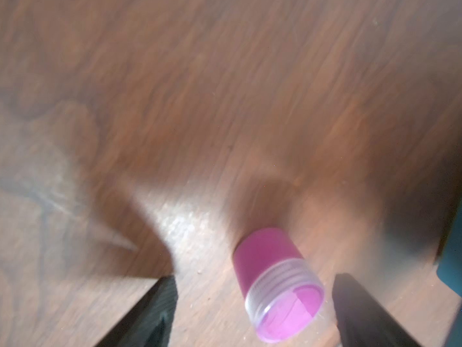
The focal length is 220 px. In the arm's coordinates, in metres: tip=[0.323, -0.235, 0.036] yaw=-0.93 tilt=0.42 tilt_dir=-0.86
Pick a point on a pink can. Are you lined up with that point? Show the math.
Pink can: at (265, 255)
Going straight down, the gripper lands at: (256, 281)
Offset right in the picture: about 0.004 m
Offset up in the picture: about 0.009 m
Picture right, in the arm's axes = (cos(yaw), sin(yaw)) = (cos(-0.93), sin(-0.93)) = (0.598, -0.802)
Picture up, in the arm's axes = (-sin(yaw), cos(yaw)) = (0.802, 0.598)
Move = offset right * picture right + offset up * picture up = 0.004 * (0.598, -0.802) + 0.009 * (0.802, 0.598) = (0.010, 0.002) m
Target = tip + move = (0.323, -0.235) + (0.010, 0.002) = (0.333, -0.233) m
Distance to move = sqrt(0.010^2 + 0.002^2) = 0.010 m
Lined up (within 0.02 m)? 0.010 < 0.02, so yes
